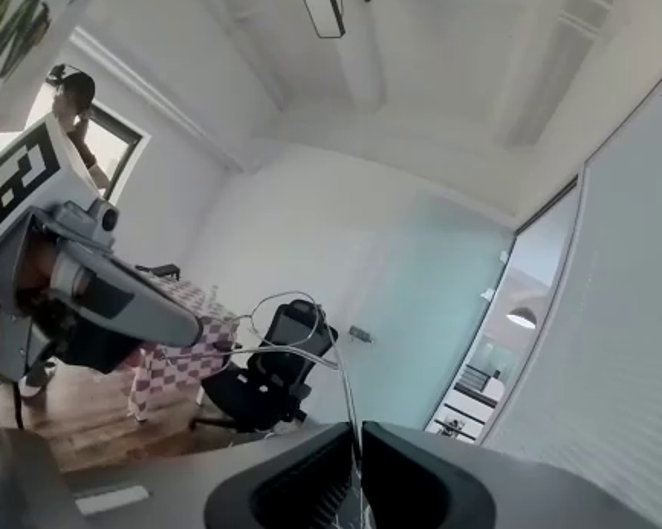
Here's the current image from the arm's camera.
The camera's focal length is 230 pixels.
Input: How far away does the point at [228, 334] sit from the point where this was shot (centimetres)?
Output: 157.7 centimetres.
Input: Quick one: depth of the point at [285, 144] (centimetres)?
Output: 257.5 centimetres.
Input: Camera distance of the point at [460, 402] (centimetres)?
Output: 161.0 centimetres.
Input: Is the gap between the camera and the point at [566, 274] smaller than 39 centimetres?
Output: Nope.
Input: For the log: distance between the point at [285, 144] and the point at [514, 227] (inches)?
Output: 97.2 inches.
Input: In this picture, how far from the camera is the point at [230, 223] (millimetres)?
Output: 2502 millimetres.
